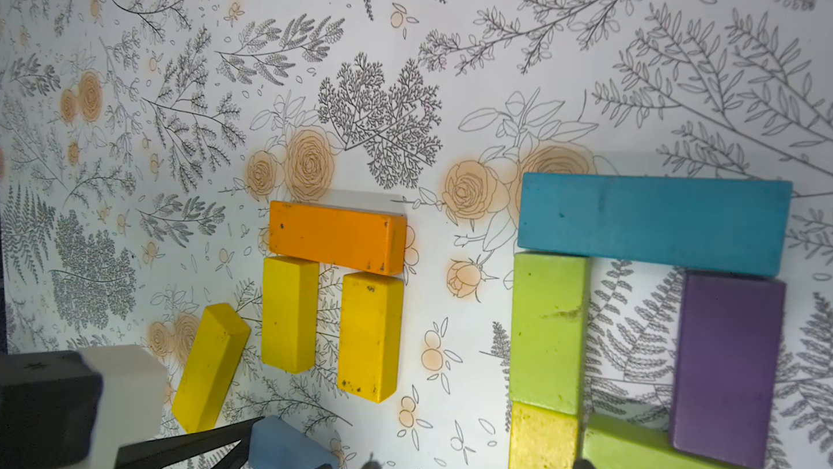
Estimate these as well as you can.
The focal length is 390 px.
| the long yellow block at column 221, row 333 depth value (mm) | 252 |
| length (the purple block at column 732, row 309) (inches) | 2.4 |
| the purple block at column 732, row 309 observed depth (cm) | 13.1 |
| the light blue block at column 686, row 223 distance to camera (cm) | 13.5 |
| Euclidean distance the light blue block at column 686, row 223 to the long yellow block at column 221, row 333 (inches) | 10.7 |
